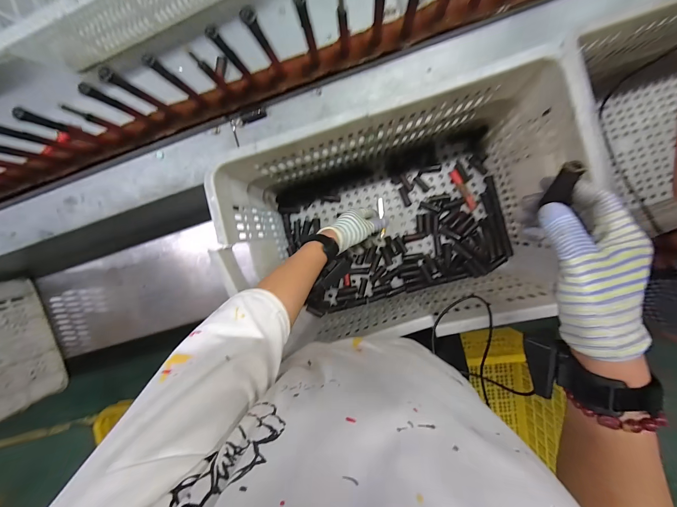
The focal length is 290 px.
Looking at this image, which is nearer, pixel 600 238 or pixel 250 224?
pixel 600 238

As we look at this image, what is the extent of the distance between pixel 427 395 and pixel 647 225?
1.315 feet

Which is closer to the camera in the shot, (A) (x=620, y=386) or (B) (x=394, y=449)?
(B) (x=394, y=449)

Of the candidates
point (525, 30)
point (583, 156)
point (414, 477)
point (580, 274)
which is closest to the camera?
point (414, 477)

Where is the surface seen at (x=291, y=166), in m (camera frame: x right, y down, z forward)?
(-0.084, -0.158, 0.521)

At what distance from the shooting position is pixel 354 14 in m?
0.600

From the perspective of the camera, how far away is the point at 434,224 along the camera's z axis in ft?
2.162

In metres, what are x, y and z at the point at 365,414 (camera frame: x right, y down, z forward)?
(0.020, 0.119, 0.213)

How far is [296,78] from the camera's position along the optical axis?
1.594ft

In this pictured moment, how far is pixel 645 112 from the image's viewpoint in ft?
1.920

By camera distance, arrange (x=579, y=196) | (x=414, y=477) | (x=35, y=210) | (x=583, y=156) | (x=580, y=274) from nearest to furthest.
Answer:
1. (x=414, y=477)
2. (x=580, y=274)
3. (x=579, y=196)
4. (x=583, y=156)
5. (x=35, y=210)

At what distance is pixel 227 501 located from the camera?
15.6cm

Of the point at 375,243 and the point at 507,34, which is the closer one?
the point at 507,34

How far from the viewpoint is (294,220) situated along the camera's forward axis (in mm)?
700

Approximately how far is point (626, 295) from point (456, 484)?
8.16 inches

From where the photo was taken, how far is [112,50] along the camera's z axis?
1.759ft

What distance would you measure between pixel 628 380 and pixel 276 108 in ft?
1.905

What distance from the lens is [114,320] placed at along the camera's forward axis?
0.832 meters

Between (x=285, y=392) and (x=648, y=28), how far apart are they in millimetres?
667

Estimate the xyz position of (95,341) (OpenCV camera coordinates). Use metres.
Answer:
(-0.699, 0.254, 0.831)

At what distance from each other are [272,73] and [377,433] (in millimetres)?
522

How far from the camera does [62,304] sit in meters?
0.828

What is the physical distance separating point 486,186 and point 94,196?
32.36 inches
